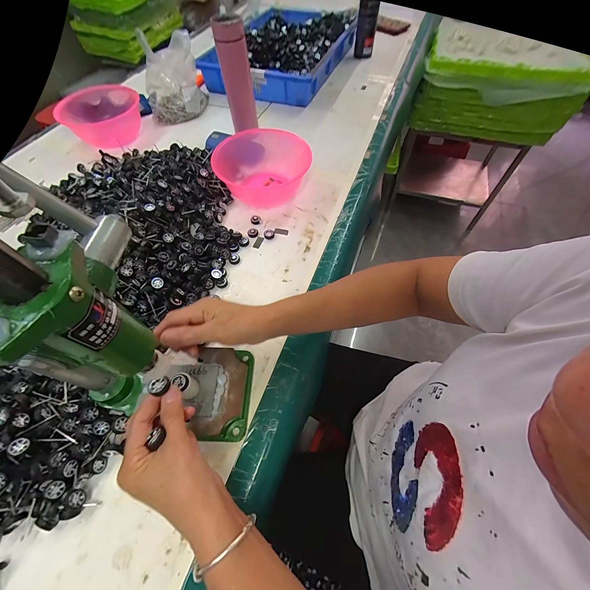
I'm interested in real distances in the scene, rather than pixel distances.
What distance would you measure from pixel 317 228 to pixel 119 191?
370mm

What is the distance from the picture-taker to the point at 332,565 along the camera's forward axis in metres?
0.709

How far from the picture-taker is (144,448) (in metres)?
0.246

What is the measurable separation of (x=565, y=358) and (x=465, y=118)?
5.018 ft

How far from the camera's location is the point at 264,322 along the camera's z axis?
323 millimetres

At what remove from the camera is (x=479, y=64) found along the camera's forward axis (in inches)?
48.04

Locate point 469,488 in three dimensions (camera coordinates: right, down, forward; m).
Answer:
(0.132, 0.147, 0.204)

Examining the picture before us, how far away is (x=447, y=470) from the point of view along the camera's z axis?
22.6cm

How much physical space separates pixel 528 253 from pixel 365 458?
0.331 meters

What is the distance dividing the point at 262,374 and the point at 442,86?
1620mm

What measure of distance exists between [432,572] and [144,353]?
0.283 meters

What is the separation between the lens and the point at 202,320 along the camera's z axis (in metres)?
0.321

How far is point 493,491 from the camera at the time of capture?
0.188 meters

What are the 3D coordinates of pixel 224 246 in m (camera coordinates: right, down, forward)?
(-0.129, -0.088, 0.489)

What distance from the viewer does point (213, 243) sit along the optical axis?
485mm

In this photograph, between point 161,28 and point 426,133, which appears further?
point 161,28

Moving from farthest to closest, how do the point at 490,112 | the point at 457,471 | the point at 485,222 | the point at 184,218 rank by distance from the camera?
the point at 485,222
the point at 490,112
the point at 184,218
the point at 457,471

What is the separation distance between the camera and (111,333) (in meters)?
0.173

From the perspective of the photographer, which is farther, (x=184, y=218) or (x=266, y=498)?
(x=184, y=218)

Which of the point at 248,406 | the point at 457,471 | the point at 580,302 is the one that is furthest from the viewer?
the point at 248,406

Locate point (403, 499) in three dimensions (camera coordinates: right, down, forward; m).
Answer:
(0.109, 0.205, 0.270)

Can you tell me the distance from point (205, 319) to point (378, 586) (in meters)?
0.436

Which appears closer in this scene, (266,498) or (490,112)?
(266,498)
